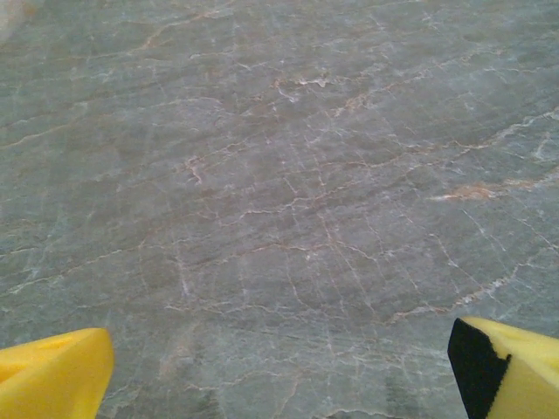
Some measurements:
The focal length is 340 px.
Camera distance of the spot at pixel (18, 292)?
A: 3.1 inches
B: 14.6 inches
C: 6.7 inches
C

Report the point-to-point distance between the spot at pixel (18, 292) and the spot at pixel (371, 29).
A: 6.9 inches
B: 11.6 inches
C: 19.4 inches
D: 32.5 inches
B

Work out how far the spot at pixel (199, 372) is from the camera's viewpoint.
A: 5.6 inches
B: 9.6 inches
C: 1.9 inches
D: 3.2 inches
A

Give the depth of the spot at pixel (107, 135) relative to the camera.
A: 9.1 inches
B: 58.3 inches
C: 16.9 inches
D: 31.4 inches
A

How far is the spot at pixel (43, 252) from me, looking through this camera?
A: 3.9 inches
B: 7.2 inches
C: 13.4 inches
B

